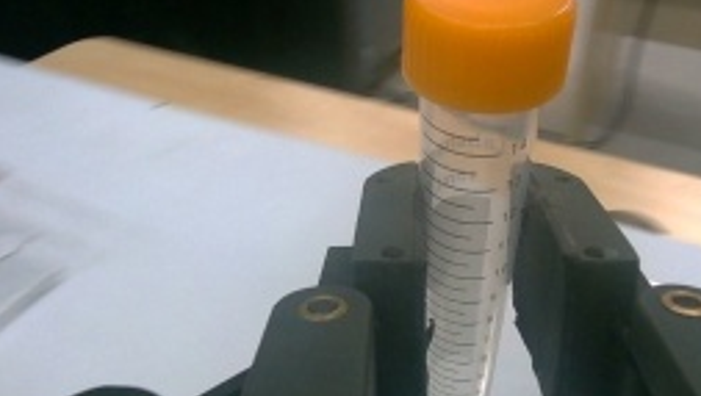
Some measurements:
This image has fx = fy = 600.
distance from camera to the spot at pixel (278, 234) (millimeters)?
Roughly 355 mm from the viewpoint.

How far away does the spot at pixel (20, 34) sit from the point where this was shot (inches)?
I'd estimate 48 in.

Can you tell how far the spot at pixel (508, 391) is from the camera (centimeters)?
I'd say 26 cm.

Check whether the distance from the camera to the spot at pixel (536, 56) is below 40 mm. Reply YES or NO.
NO

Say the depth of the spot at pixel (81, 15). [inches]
52 in or so.

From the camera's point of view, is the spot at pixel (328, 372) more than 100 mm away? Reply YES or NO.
NO

